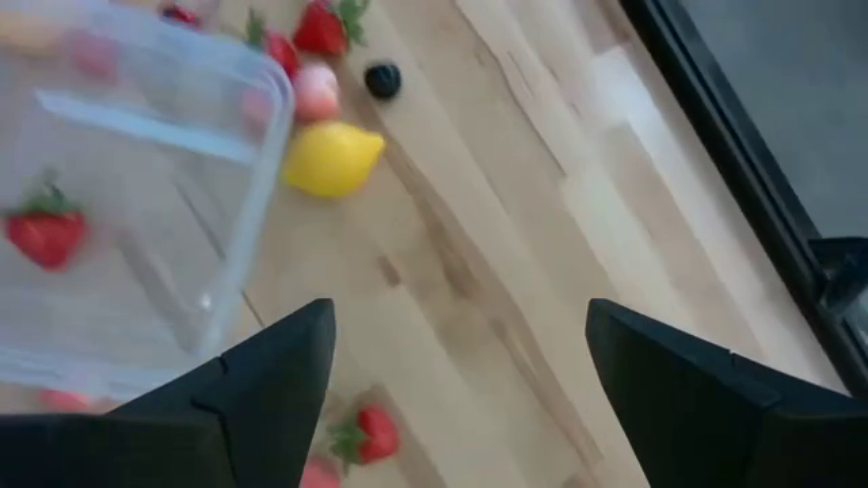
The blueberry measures 0.025 m across.
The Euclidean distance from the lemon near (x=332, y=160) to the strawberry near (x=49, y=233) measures 0.147 m.
